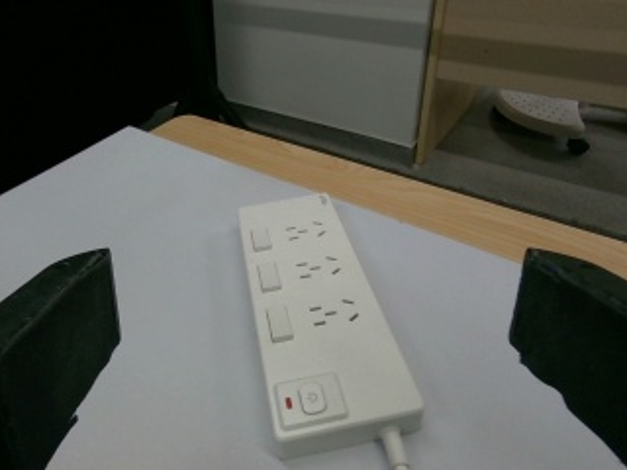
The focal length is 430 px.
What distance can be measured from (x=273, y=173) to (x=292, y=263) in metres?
0.203

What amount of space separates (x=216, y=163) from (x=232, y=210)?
3.75 inches

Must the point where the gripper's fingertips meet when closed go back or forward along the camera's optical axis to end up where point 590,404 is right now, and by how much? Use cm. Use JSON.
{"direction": "back", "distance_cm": 3.4}

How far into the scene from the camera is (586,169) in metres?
1.541

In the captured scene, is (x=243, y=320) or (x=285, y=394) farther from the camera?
(x=243, y=320)

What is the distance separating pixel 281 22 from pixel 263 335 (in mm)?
1501

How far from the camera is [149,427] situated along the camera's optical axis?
0.842ft

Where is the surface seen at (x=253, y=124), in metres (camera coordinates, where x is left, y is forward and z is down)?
(0.257, 1.796, -0.471)

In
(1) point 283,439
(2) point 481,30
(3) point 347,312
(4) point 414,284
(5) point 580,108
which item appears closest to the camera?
(1) point 283,439

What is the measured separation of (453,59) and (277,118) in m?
0.726

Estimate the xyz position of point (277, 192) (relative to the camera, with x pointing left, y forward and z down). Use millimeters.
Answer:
(38, 440, -44)

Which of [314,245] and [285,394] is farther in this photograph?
[314,245]

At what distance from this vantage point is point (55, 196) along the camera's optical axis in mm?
453

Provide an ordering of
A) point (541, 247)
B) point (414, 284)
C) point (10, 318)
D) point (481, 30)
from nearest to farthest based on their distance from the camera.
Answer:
point (10, 318)
point (414, 284)
point (541, 247)
point (481, 30)

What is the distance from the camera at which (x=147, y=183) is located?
18.31 inches

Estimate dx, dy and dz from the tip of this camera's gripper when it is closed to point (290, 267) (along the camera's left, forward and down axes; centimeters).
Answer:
(1.6, 21.2, 1.8)

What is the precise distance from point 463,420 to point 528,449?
0.113ft

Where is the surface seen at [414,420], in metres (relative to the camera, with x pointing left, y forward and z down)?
(-0.056, 0.245, 0.104)

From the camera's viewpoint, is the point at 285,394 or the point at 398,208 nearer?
the point at 285,394

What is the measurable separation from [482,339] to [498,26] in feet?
3.940

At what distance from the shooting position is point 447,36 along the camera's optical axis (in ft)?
4.274

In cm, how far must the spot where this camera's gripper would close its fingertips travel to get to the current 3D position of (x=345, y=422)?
15.7

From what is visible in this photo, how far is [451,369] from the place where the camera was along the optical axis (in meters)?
0.285

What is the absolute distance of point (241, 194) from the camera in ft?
1.446

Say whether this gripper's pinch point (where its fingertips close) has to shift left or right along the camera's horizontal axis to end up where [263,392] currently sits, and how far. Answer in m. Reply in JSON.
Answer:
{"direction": "left", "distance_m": 0.031}

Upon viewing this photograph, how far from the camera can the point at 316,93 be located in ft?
5.301

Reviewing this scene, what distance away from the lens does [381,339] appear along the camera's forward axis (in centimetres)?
27.4
